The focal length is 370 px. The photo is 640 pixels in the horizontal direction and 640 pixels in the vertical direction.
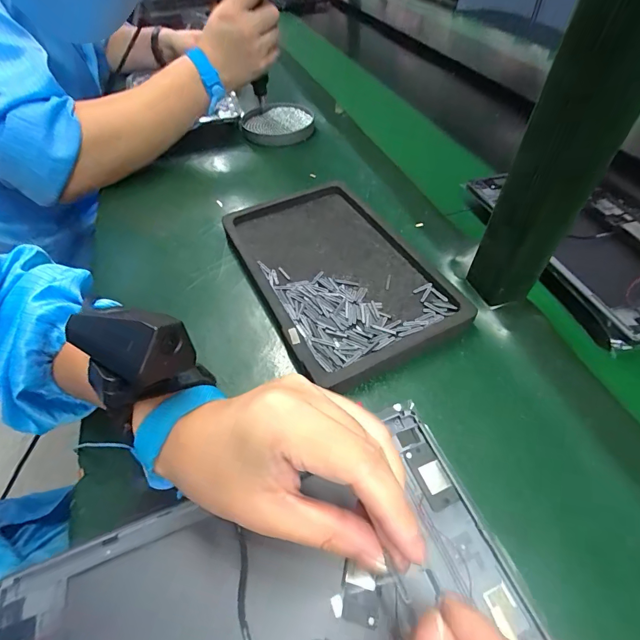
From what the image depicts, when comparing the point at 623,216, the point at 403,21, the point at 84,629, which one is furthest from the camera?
the point at 403,21

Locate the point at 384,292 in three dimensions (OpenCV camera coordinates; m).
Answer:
(0.061, -0.026, 0.342)

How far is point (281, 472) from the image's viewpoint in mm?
152

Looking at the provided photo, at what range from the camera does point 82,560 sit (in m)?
0.207

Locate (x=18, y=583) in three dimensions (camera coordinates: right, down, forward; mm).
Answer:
(-159, 140, 201)

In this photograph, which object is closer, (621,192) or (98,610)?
(98,610)

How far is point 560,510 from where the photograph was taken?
0.230 meters

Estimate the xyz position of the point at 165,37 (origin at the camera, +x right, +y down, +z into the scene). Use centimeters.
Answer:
(-28.3, -51.8, 67.5)

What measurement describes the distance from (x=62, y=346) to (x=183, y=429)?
123mm

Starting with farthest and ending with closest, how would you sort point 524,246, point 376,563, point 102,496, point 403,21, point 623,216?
point 403,21
point 623,216
point 524,246
point 102,496
point 376,563

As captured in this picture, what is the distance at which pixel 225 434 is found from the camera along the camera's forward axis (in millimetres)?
161

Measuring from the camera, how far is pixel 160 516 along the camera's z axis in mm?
218

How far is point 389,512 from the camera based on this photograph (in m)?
0.135

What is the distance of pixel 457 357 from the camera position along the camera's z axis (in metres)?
0.306

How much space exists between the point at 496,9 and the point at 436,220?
467mm

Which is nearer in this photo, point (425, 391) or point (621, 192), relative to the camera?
point (425, 391)

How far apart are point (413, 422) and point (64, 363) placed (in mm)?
237

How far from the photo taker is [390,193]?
45.1 centimetres

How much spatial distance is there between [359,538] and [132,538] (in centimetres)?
13.9

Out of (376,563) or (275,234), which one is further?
(275,234)

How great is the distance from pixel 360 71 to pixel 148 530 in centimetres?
90.1

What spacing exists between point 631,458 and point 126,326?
0.317 m

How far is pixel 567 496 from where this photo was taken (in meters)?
0.233
